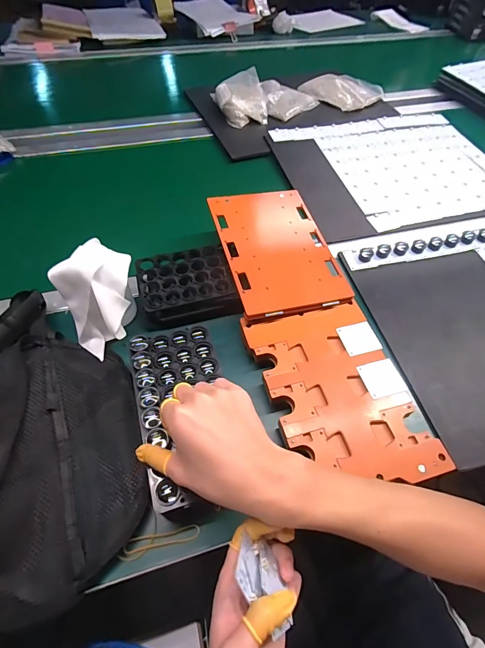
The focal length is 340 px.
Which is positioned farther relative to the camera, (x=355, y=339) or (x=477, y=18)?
(x=477, y=18)

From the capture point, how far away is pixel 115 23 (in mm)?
1078

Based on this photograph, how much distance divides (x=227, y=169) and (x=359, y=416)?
0.605 metres

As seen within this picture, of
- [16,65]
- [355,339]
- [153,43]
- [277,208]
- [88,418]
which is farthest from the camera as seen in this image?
[153,43]

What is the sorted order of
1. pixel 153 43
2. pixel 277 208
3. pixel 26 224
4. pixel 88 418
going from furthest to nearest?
pixel 153 43 > pixel 26 224 > pixel 277 208 > pixel 88 418

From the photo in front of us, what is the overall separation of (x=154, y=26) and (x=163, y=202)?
741mm

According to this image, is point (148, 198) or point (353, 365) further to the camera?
point (148, 198)

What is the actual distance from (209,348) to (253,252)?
0.170 meters

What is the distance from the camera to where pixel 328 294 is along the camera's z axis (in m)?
0.480

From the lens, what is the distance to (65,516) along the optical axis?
0.355 m

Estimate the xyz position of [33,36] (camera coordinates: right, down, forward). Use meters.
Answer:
(-0.630, -0.863, 1.033)

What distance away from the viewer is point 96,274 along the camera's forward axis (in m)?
0.406

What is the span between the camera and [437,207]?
667mm

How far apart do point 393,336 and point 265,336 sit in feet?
0.635

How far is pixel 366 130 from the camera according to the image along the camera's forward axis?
815 millimetres

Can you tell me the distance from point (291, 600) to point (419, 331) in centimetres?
39.6

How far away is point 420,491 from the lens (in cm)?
31.1

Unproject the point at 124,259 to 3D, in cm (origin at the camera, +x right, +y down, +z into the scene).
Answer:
(-14.7, -8.1, 42.9)

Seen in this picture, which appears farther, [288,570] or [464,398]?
[464,398]

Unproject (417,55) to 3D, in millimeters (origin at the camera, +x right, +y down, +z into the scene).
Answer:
(631, -966, 1235)

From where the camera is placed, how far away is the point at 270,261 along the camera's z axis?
49.8 centimetres

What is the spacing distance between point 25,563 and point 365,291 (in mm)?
533

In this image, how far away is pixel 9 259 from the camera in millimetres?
795
